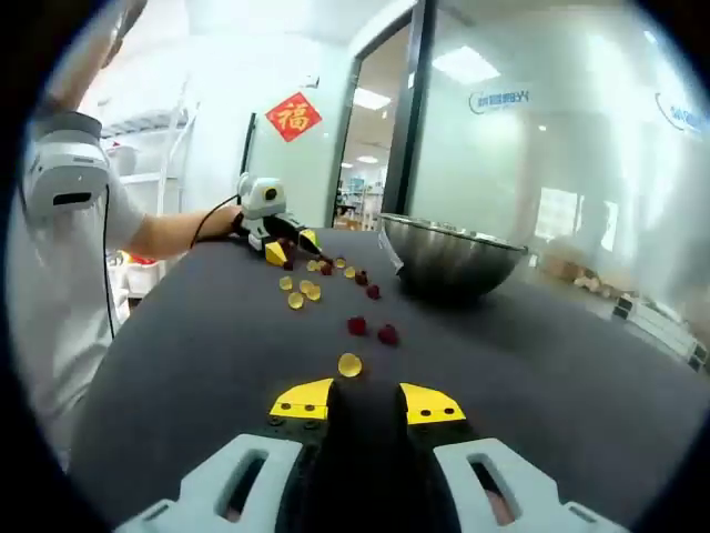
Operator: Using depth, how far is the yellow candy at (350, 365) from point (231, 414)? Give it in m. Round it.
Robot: around 0.08 m
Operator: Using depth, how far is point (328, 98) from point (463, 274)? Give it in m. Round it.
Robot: around 1.95 m
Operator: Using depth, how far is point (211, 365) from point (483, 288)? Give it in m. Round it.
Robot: around 0.27 m
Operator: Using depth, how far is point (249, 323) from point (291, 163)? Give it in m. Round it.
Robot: around 1.76 m
